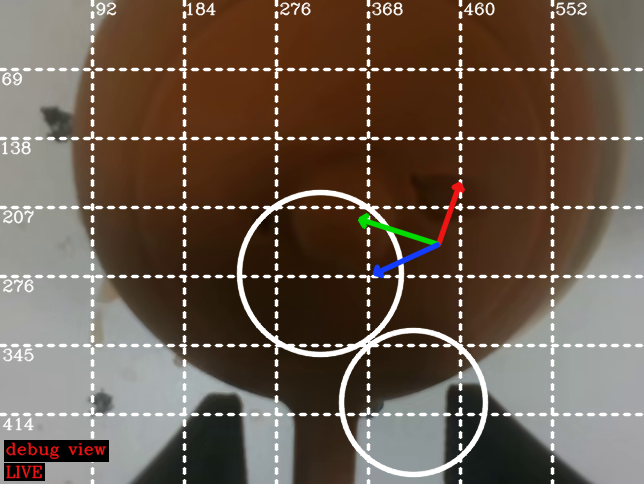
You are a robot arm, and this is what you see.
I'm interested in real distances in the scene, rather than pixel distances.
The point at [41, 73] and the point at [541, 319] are 13.2 cm apart.
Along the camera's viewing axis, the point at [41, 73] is 15.6 cm out.
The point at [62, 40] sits 15.4 cm from the camera.
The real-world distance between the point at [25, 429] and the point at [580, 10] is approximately 17.2 cm.
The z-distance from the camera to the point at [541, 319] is 16.3 cm.
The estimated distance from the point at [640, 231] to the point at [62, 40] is 14.0 cm.
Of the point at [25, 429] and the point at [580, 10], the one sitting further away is the point at [25, 429].
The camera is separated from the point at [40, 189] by 16.3 cm.
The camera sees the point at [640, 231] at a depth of 15.6 cm.
